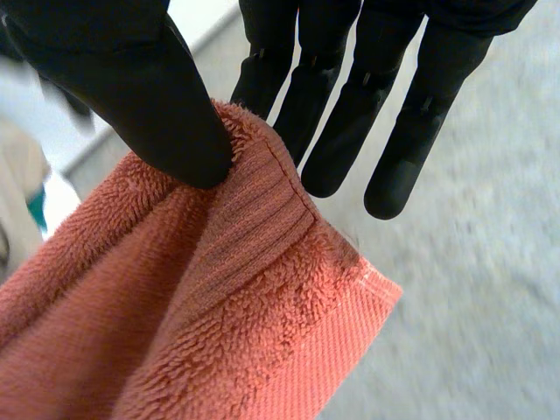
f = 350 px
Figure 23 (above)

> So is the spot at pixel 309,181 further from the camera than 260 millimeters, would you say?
No.
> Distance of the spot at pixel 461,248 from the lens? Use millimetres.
561 millimeters.
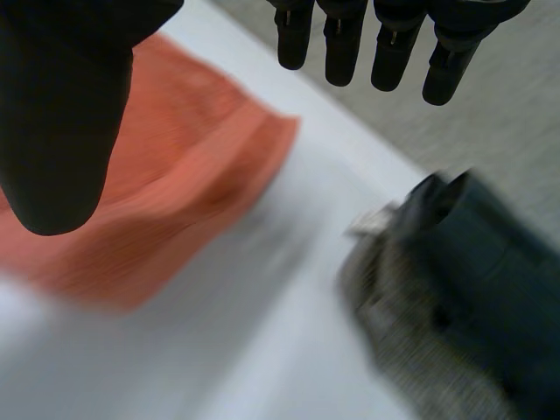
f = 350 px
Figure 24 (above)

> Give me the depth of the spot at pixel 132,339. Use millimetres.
175 millimeters.
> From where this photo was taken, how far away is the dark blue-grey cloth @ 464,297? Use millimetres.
180 millimeters.
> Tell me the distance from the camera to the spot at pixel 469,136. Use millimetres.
545 millimeters.
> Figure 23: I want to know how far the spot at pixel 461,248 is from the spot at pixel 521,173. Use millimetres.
154 millimeters.
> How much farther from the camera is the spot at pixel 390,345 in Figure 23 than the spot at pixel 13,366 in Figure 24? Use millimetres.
411 millimeters.
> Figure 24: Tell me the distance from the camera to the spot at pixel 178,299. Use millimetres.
203 millimeters.
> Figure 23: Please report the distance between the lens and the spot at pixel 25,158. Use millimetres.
599 millimeters.
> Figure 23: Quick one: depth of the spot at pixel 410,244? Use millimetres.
589 millimeters.
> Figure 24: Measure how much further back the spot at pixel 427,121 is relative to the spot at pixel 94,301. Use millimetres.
381 millimeters.
